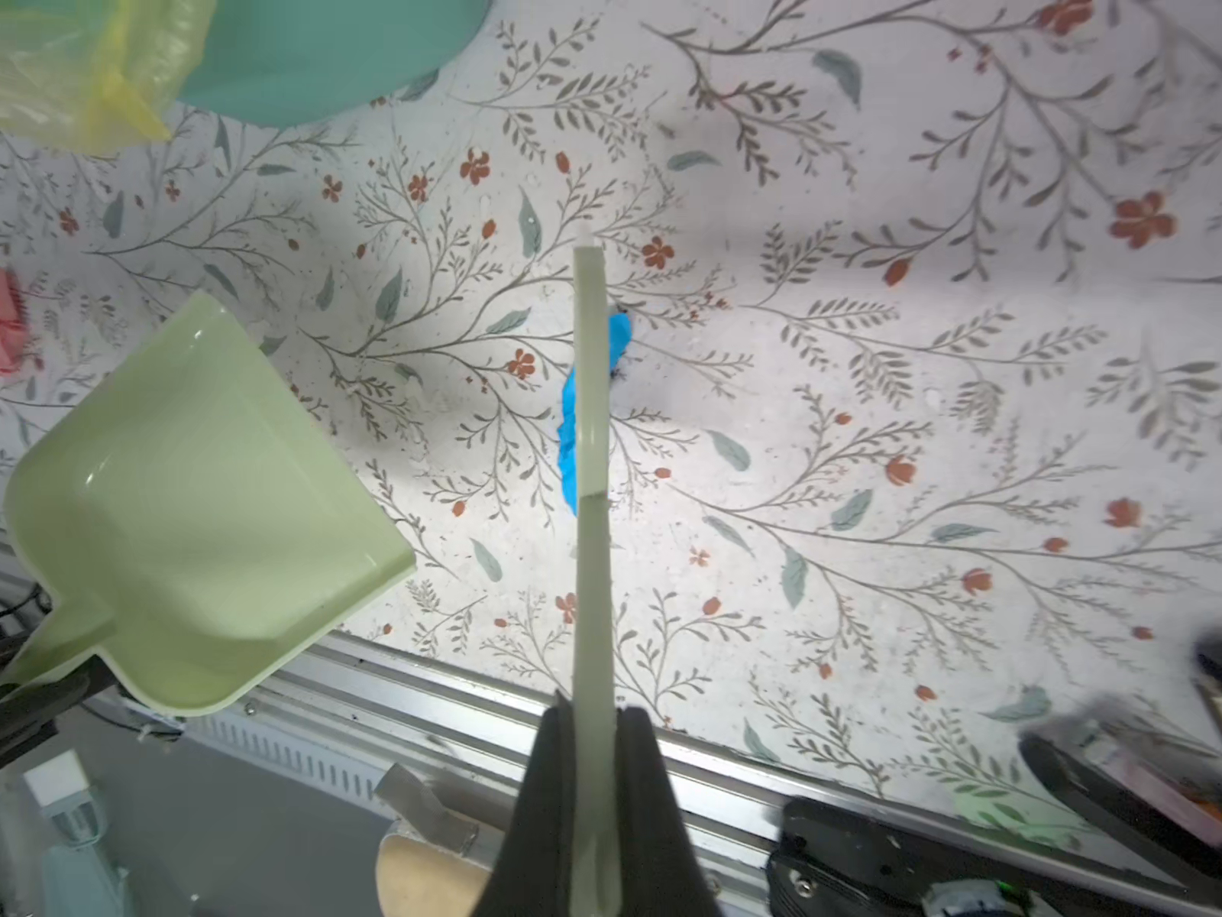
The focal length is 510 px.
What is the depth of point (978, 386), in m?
0.213
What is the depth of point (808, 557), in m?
0.248
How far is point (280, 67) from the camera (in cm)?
20.6
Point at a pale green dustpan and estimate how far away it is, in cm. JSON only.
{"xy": [203, 536], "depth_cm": 22.3}
